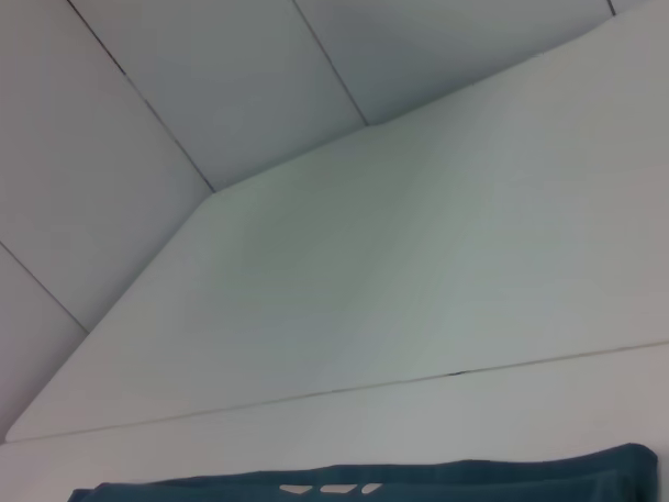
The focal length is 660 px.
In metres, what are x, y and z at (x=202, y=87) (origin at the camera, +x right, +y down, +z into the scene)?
(-0.224, -0.279, 1.140)

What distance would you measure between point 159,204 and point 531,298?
86.6cm

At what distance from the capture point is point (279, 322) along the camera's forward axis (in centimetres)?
70.2

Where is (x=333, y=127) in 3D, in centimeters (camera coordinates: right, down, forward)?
(-0.2, -20.1, 108.6)

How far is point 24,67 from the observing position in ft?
3.47

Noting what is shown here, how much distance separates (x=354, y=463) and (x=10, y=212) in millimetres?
777

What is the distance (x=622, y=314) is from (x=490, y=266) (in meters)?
0.14

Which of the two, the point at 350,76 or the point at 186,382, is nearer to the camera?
the point at 186,382

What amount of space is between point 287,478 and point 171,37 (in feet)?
2.70

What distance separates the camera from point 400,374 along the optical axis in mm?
515

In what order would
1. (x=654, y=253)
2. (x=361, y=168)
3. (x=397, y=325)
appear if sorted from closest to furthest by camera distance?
(x=654, y=253)
(x=397, y=325)
(x=361, y=168)

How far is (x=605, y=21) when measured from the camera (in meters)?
0.84

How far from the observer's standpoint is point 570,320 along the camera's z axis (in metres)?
0.46

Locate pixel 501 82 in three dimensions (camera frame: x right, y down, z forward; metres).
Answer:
(0.221, -0.222, 0.884)

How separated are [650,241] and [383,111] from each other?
60.8cm

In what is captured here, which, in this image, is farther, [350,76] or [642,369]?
[350,76]

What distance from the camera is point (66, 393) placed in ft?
2.95

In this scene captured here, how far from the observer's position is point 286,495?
0.48 metres

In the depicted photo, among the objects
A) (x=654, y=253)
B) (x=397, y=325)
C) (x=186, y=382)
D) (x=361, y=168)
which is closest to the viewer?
(x=654, y=253)

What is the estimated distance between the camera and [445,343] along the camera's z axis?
513 millimetres

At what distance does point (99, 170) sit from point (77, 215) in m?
0.09

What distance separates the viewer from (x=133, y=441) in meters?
0.68

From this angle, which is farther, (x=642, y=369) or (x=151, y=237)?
(x=151, y=237)
